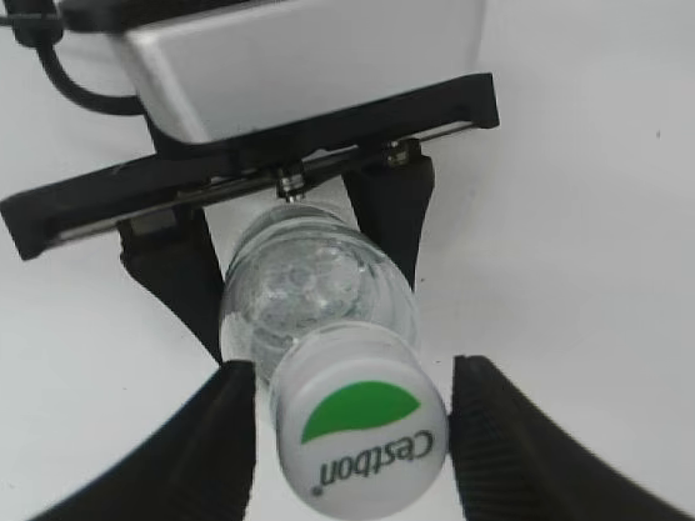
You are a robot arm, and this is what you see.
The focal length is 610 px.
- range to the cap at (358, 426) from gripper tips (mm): 17
